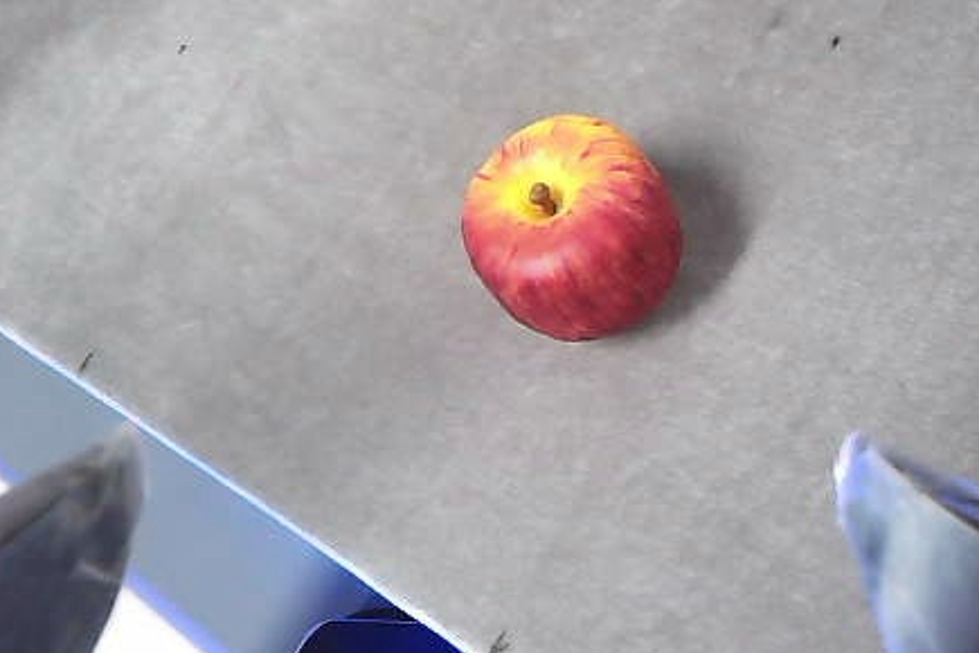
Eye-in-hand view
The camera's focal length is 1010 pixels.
Input: The apple width?
A: 0.6 in
B: 2.6 in
C: 1.2 in
Output: B
Input: How far back from the lens is the apple?
A: 12.4 in
B: 6.9 in
C: 40.2 in
D: 22.3 in
Output: A
